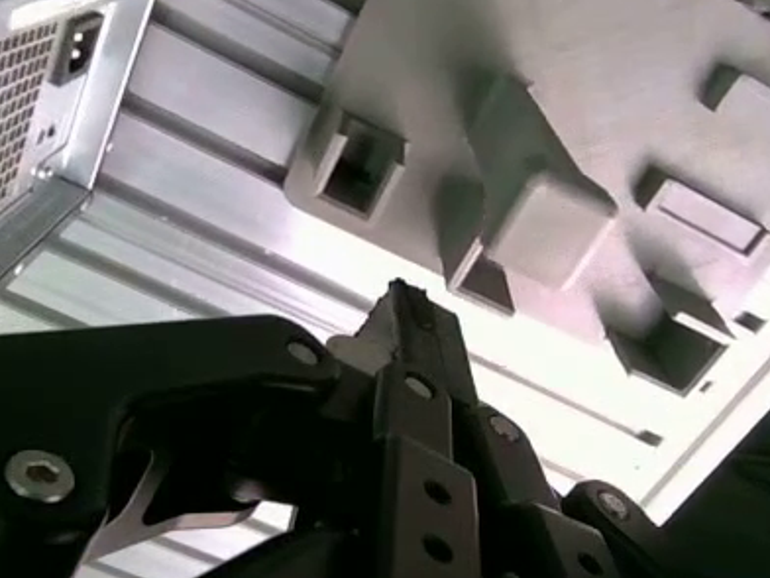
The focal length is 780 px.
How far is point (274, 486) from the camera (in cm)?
12.1
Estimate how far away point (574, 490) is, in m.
0.125
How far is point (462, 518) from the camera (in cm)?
9.5
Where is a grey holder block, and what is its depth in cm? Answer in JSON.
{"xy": [692, 337], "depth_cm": 35.7}
